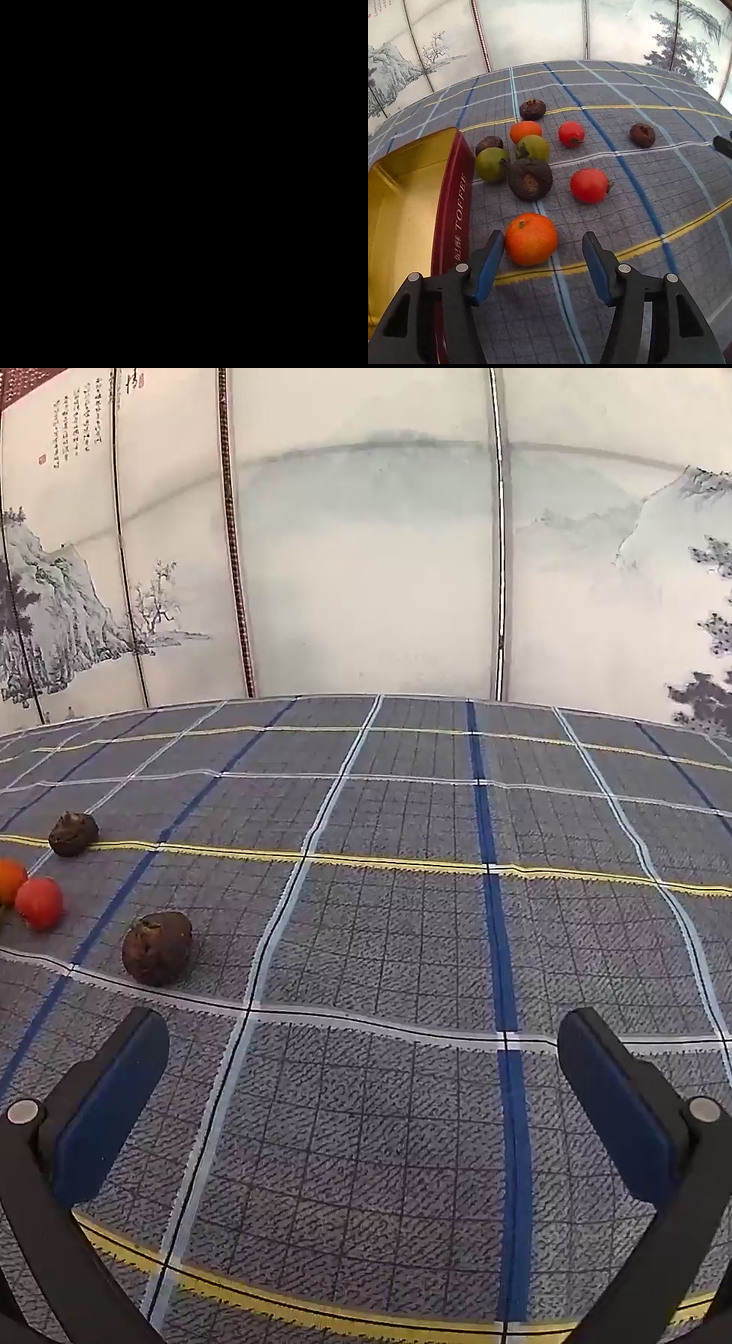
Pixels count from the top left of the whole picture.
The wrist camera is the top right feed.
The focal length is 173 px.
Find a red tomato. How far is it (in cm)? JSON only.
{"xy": [589, 185], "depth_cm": 13.7}
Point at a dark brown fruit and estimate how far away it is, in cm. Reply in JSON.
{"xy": [531, 179], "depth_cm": 14.6}
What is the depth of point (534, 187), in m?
0.147
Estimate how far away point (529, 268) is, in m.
0.126
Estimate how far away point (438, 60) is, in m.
0.634
